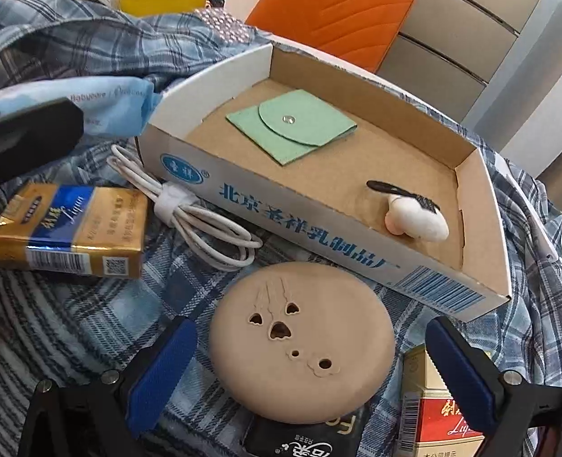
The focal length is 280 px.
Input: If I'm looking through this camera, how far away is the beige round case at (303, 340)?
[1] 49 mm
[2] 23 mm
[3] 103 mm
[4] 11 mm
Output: 3
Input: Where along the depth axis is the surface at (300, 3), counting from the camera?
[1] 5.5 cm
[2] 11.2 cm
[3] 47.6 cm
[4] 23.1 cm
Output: 3
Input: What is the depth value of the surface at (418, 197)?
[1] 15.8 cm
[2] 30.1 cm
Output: 1
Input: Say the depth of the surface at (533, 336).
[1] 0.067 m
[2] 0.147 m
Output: 2
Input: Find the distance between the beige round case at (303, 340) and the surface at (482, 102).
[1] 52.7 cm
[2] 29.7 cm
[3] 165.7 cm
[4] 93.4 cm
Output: 3
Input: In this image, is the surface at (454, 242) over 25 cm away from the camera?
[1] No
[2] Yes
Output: 1
